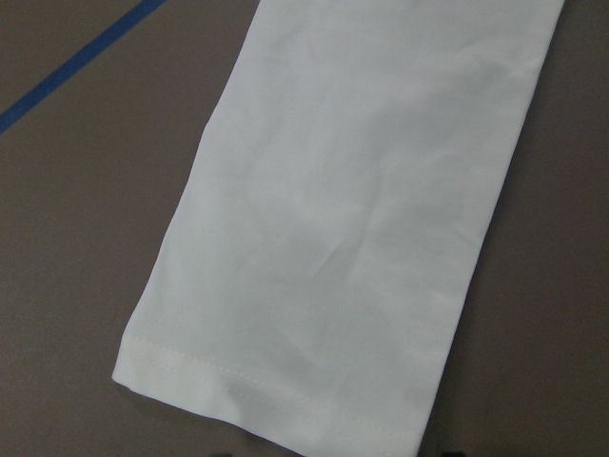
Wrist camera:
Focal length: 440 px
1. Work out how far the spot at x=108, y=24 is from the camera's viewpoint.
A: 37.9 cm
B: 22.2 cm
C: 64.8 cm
B: 22.2 cm
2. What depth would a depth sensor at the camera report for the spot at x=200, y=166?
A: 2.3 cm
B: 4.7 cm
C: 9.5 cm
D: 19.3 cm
D: 19.3 cm
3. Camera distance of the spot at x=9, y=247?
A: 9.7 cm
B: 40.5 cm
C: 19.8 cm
C: 19.8 cm
